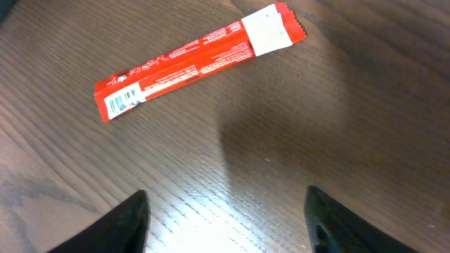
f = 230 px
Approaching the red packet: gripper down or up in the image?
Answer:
up
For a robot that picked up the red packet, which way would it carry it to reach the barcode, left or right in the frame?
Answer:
left
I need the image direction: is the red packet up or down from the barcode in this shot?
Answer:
up
